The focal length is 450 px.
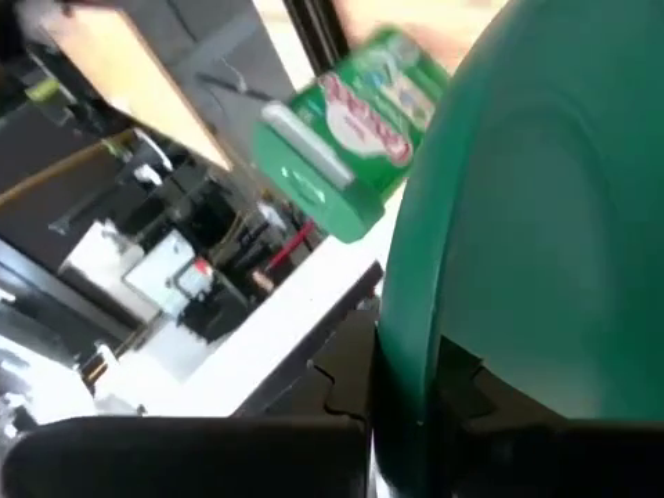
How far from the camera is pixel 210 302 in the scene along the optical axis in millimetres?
4037

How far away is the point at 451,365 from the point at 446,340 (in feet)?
0.03

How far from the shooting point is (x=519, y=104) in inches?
5.16

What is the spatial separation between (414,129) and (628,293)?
31.9 centimetres

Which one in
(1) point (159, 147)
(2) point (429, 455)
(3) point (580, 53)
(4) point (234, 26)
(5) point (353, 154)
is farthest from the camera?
(1) point (159, 147)

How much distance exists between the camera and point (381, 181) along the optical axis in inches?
17.78

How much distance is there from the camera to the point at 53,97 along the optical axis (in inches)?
134.80

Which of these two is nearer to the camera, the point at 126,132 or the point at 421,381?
the point at 421,381

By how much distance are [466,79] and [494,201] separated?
0.190 feet

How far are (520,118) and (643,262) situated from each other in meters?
0.10

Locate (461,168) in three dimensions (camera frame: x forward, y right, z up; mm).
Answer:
(80, 23, 14)

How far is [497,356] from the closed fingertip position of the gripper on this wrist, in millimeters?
58

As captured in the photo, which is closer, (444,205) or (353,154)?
(444,205)

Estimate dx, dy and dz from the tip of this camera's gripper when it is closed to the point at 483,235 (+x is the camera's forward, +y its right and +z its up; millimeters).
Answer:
(28, 34, 24)

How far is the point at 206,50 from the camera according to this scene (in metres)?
2.06

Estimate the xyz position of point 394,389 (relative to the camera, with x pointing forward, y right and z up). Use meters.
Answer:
(0.078, 0.011, -0.025)

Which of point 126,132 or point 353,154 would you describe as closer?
point 353,154

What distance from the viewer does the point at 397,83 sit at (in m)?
0.47

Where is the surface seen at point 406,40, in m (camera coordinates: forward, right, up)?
(0.489, 0.081, 0.228)

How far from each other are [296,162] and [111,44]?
1.85 meters

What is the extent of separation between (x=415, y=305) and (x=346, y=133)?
39.4 cm

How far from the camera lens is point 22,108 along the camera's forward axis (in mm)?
3474

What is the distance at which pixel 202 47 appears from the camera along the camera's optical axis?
2041mm

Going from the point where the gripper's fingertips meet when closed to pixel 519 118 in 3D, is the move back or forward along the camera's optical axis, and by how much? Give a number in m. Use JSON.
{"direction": "forward", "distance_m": 0.026}

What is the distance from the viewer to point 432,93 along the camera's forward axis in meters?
0.48

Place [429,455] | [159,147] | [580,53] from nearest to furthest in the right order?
[429,455]
[580,53]
[159,147]

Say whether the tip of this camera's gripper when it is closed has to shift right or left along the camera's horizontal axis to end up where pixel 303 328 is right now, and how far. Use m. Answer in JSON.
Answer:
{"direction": "left", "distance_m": 0.072}
